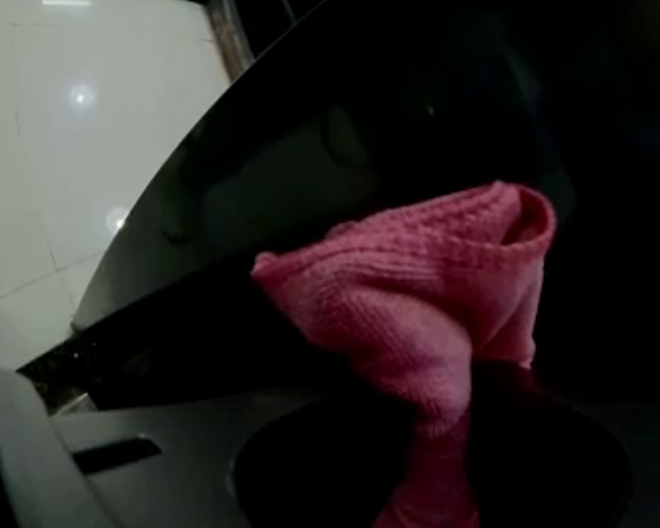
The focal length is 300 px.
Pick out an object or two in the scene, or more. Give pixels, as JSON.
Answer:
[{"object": "cloth", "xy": [416, 302]}]

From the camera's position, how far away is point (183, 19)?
1086 mm

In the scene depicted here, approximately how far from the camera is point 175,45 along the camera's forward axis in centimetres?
106.4

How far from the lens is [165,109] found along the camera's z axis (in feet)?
3.38

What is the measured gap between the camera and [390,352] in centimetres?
8.2

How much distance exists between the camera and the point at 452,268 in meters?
0.08
